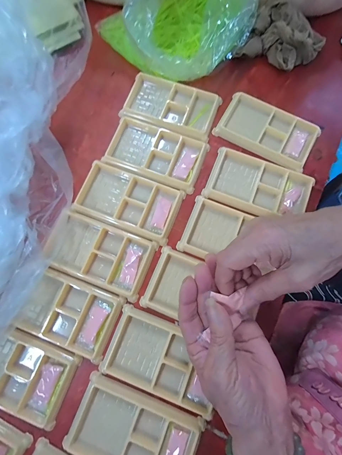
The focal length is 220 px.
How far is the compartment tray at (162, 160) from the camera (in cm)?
31.7
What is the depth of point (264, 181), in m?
0.30
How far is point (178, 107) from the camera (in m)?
0.33
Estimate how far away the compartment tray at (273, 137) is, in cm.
32.5
